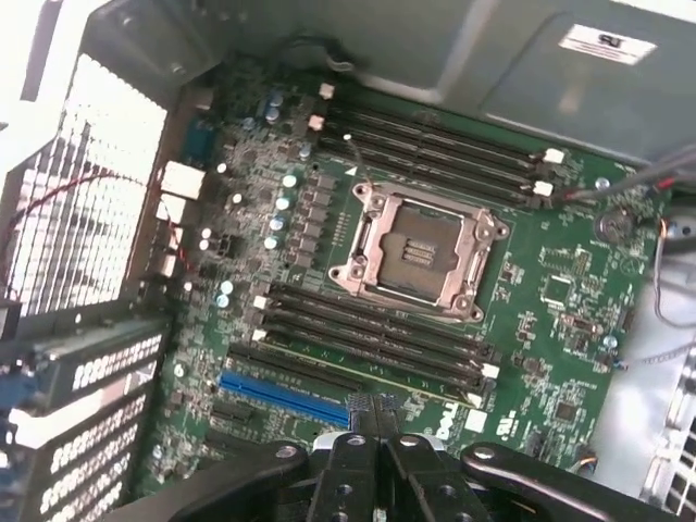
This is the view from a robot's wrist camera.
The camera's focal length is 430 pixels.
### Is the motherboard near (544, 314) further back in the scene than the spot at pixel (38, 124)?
Yes

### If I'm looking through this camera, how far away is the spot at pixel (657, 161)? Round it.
Approx. 0.26m

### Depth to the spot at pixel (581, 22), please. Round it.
Approx. 0.16m

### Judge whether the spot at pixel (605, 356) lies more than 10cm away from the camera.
Yes

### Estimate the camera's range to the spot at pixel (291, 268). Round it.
Approx. 0.28m

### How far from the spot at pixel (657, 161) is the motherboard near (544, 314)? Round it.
Approx. 0.12m

